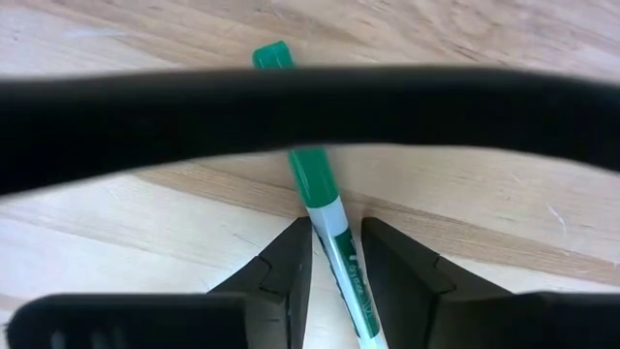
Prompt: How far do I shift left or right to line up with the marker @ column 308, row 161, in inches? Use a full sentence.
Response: The horizontal offset in the image from the tool tip to the marker @ column 308, row 161 is 0.4 inches to the left.

